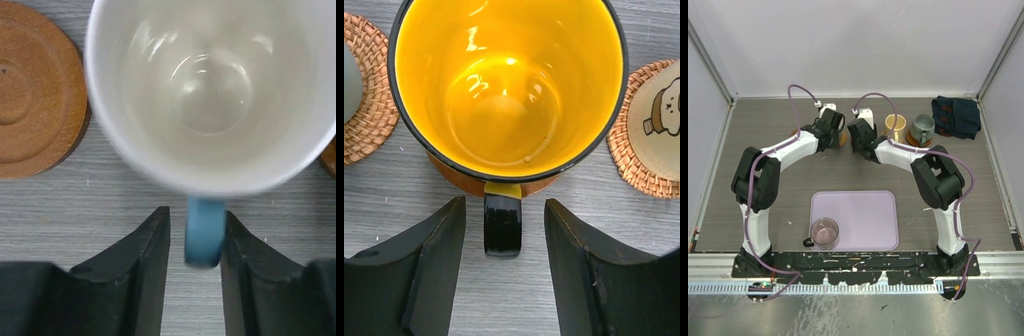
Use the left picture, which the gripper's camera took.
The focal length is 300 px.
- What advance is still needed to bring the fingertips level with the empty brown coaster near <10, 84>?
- 8.6 centimeters in the pointing direction.
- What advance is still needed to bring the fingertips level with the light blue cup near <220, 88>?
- 5.1 centimeters in the pointing direction.
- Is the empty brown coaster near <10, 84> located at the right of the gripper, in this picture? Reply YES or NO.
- NO
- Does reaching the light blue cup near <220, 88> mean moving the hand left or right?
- Pretty sure it's right.
